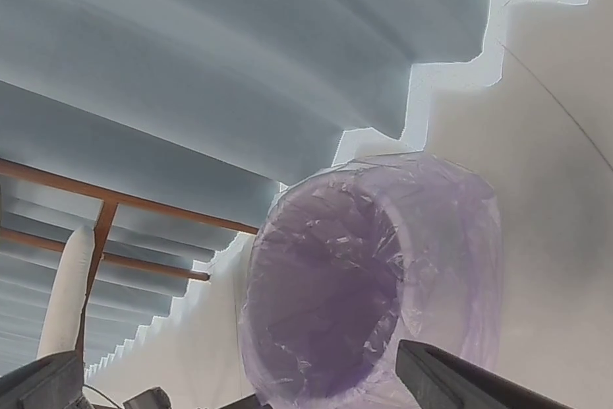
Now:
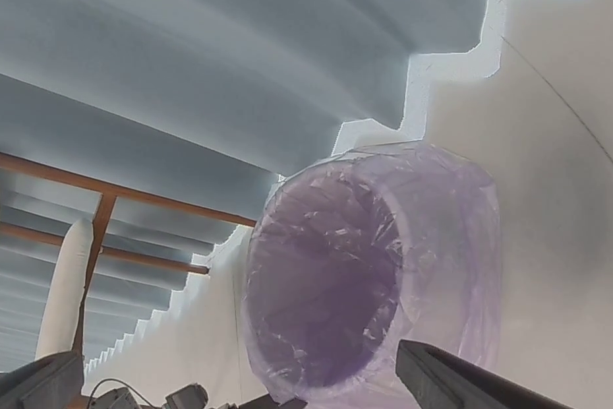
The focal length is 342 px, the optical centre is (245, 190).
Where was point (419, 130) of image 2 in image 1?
[420, 139]
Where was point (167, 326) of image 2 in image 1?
[167, 332]
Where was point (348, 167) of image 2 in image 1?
[350, 178]
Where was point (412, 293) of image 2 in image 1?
[414, 306]
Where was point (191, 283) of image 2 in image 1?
[192, 290]
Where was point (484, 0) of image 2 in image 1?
[485, 9]
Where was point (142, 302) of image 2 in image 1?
[143, 308]
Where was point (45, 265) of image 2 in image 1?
[45, 271]
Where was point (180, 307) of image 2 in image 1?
[180, 313]
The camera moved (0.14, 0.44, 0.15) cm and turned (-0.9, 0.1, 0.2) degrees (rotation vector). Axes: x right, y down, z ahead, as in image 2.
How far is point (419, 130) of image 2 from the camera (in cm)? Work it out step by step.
In image 1: (420, 139)
Lens distortion: too large to triangulate
Estimated depth ≈ 53.3 cm
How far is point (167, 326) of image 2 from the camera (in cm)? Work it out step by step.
In image 1: (167, 332)
Lens distortion: too large to triangulate
Estimated depth ≈ 117.8 cm
